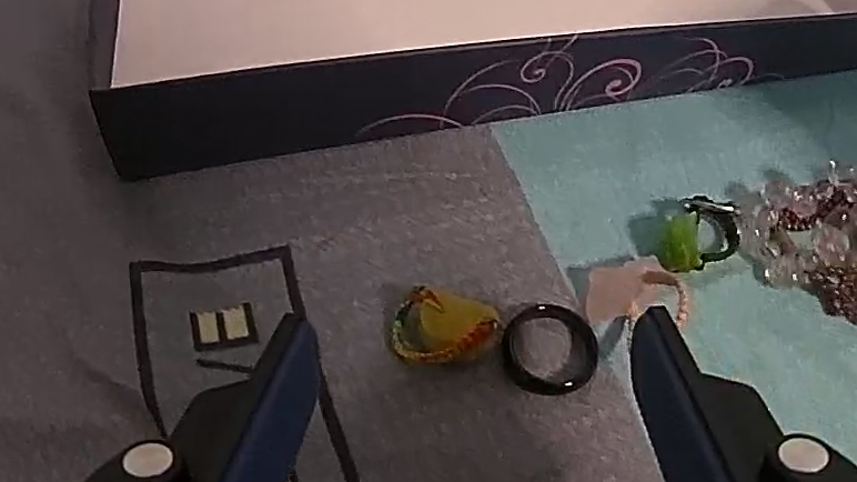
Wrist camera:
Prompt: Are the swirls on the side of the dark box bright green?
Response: No, the swirls on the dark box are pinkish.

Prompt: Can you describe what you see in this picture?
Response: Your two gripper fingers are over a grey and teal cloth with several small rings, a beaded piece of jewellery, and a dark box with pink swirls behind them.

Prompt: Which one is more distant from the lens: the object at (439, 323) or the dark blue box at (511, 100)?
Response: the dark blue box

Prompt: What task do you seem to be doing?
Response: Picking up or sorting small jewellery

